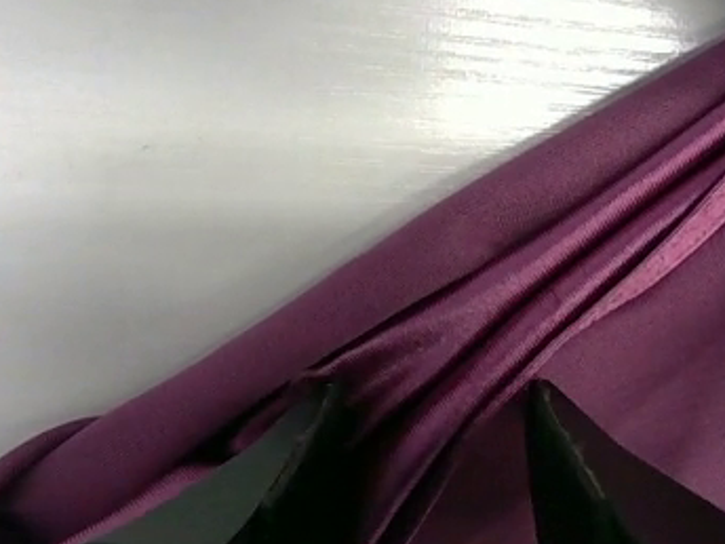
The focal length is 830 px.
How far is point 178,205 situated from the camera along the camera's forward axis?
148 mm

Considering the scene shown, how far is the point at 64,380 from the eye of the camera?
15.7 cm

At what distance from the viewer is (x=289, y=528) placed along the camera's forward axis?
0.10 metres

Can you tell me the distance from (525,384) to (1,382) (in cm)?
9.5

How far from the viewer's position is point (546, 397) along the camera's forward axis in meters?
0.13

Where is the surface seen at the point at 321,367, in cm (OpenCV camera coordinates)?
(-0.7, 1.7, 14.3)

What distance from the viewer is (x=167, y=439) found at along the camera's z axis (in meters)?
0.15

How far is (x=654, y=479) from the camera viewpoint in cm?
9.6

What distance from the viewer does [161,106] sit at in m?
0.14

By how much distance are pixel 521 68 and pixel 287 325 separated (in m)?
0.06

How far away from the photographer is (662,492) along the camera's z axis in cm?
9.1

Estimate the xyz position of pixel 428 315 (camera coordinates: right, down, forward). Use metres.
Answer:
(0.011, 0.007, 0.140)

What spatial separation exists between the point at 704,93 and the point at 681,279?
0.104 feet

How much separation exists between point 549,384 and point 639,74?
56mm

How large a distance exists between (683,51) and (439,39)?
0.140 feet

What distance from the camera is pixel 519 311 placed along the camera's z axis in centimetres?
14.0

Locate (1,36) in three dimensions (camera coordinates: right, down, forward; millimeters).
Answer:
(-58, -38, 141)

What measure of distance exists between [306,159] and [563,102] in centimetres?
4.6
